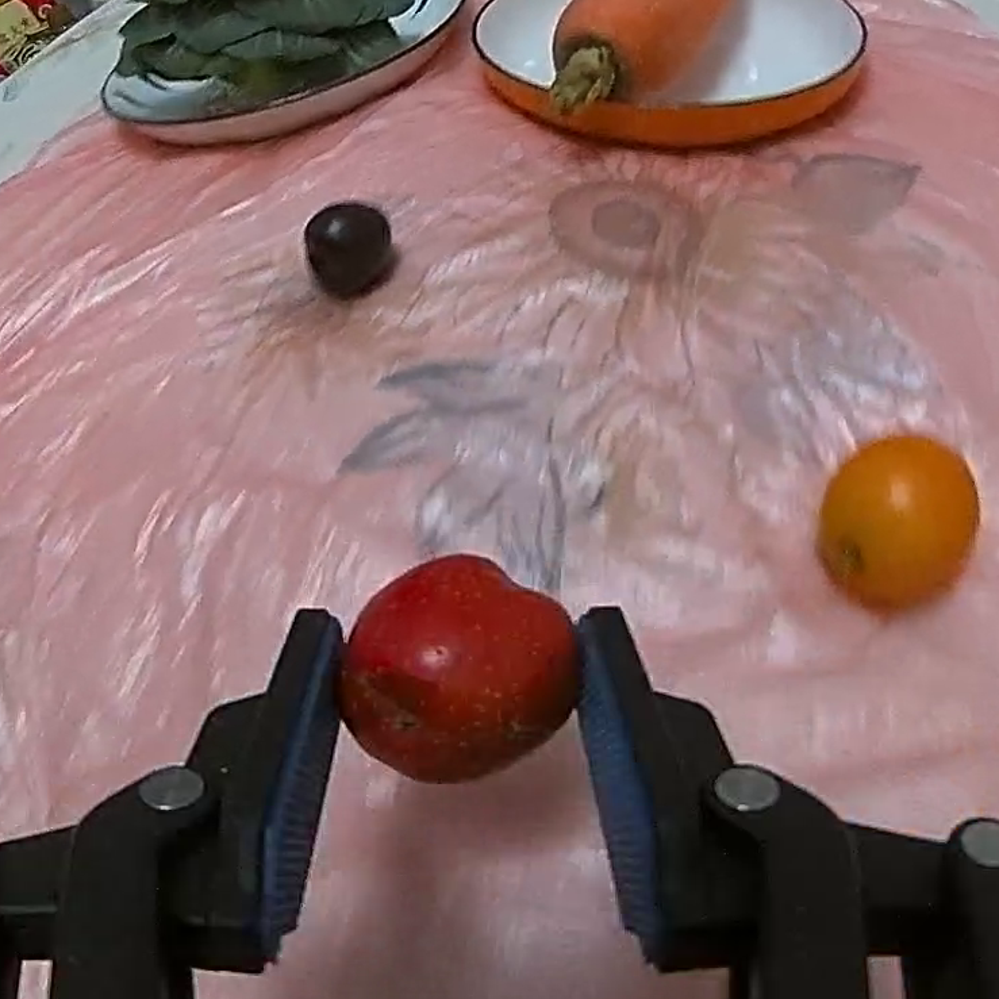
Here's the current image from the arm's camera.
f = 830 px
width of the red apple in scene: 0.03 m
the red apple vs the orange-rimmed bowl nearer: the red apple
